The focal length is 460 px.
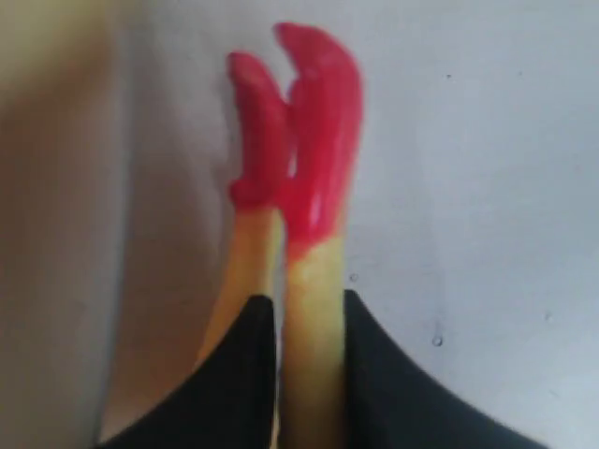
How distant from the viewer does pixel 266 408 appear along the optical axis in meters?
0.097

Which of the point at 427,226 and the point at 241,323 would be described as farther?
the point at 427,226

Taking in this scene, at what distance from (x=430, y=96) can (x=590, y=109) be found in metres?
0.057

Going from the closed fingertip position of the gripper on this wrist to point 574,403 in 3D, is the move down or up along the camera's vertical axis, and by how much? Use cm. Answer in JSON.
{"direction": "down", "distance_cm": 3.9}

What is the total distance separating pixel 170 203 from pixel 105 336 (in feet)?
0.154

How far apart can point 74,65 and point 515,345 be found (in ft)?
0.565

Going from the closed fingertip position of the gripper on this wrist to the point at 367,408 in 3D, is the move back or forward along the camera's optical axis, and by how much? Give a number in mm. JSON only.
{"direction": "back", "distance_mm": 50}

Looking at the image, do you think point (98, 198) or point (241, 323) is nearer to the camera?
point (241, 323)

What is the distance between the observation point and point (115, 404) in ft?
0.491

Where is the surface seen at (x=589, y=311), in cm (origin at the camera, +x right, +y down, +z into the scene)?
(10.5, 3.8, 16.8)

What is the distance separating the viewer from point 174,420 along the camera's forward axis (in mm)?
67

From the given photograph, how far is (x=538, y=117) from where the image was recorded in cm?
15.8

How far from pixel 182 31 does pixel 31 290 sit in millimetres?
91

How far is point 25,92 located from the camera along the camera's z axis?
136 millimetres

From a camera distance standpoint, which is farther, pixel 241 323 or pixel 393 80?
pixel 393 80

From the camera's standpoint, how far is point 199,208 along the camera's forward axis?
0.147 meters

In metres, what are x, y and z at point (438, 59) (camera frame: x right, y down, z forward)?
(0.046, -0.048, 0.151)

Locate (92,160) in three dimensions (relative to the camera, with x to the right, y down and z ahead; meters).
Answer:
(-0.063, -0.014, 0.141)

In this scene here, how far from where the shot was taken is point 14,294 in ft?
0.465

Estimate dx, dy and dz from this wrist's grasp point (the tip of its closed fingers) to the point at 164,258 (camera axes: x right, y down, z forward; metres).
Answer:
(-0.044, -0.017, 0.027)

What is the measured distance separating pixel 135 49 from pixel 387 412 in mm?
122

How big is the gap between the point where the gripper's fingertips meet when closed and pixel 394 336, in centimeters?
5.2

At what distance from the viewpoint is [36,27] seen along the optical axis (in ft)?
0.442

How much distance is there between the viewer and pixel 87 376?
148 mm

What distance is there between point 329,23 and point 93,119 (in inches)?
3.08
